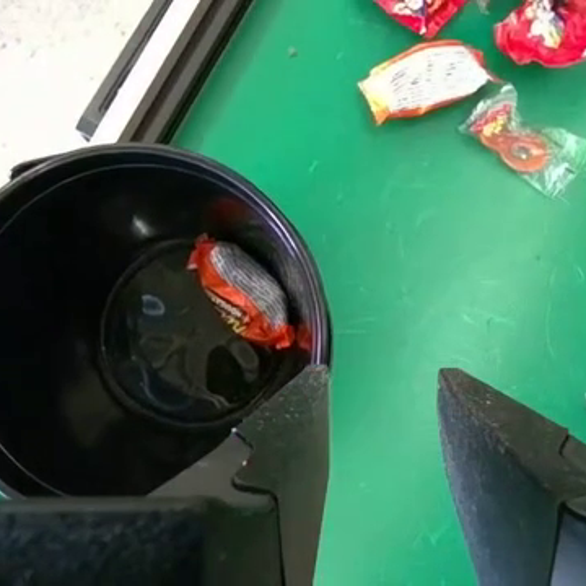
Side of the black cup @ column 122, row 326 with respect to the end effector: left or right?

Left.

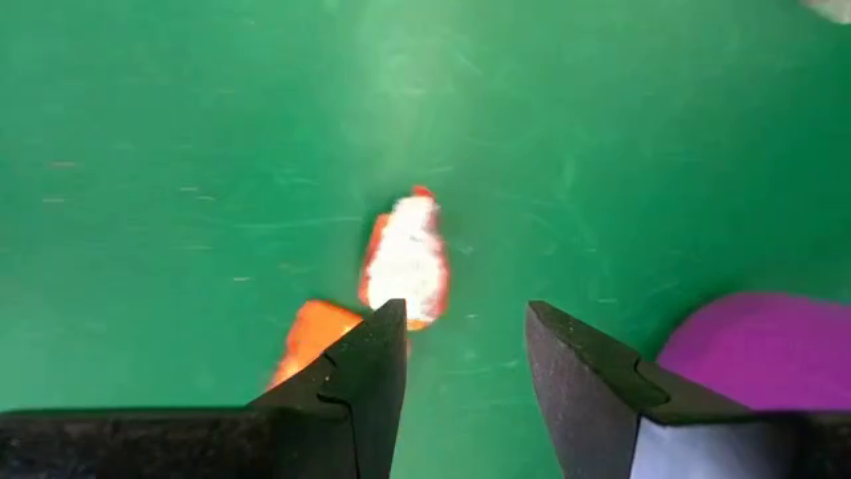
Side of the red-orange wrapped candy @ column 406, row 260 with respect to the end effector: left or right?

Left.

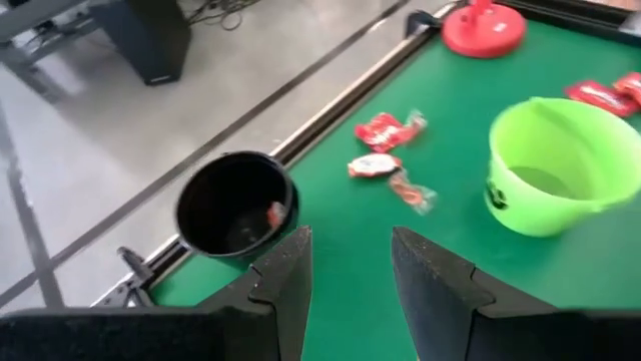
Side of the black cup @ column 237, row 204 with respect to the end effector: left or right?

Left.

